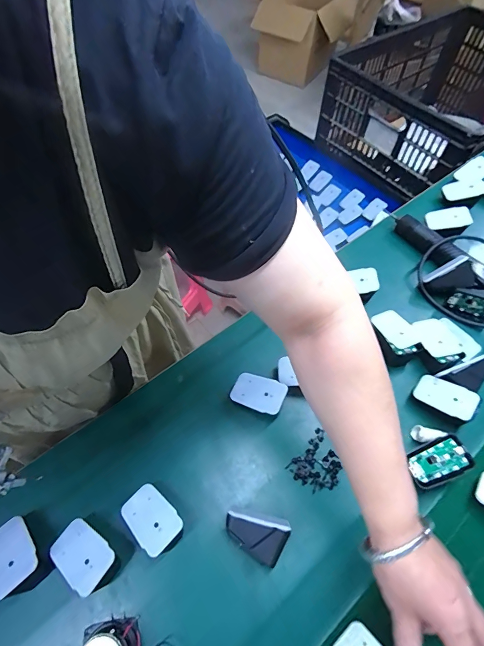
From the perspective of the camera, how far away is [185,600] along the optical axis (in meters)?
0.385

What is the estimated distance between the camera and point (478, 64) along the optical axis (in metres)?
1.233

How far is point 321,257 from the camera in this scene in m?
0.270

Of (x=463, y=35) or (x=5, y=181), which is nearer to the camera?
(x=5, y=181)

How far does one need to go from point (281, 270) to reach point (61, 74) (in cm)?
15.9

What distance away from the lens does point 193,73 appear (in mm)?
163

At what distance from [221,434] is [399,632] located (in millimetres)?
263

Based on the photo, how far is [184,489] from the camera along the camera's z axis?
445mm

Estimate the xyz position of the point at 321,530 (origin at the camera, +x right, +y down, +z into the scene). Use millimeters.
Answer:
(92, 241, 415)

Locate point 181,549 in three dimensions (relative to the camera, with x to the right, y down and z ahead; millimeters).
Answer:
(-70, 261, 411)

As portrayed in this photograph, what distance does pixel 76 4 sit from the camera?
135 mm

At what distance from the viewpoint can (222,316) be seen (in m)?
1.361

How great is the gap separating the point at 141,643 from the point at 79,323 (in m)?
0.342

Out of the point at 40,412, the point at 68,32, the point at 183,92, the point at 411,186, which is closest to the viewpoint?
the point at 68,32

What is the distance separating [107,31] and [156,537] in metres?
0.411

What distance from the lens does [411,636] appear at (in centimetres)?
29.7

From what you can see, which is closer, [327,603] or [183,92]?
[183,92]

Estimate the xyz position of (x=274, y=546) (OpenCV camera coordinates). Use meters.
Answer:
(0.033, 0.233, 0.372)

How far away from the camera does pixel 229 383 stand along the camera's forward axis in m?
0.506

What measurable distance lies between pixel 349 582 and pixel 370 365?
10.85 inches

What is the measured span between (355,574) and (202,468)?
0.685 feet

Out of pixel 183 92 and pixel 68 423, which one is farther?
pixel 68 423

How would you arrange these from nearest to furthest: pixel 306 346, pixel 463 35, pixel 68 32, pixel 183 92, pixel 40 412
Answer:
pixel 68 32
pixel 183 92
pixel 306 346
pixel 40 412
pixel 463 35
